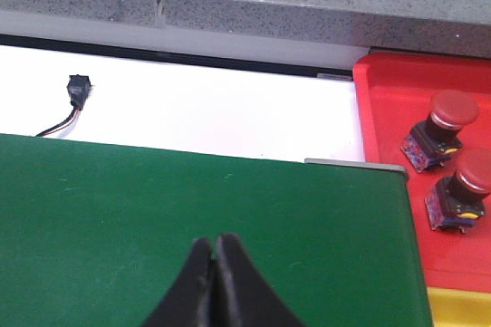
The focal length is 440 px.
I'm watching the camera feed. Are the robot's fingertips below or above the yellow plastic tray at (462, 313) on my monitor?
Above
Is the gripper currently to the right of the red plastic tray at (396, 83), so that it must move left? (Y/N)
N
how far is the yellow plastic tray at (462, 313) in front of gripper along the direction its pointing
6.7 in
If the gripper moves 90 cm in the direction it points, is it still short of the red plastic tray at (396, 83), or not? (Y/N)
N
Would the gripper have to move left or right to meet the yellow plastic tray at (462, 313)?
Right
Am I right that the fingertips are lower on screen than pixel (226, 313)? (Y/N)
N
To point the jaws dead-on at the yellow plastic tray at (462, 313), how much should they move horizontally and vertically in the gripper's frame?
7.1 in to the right, then 6.2 in down
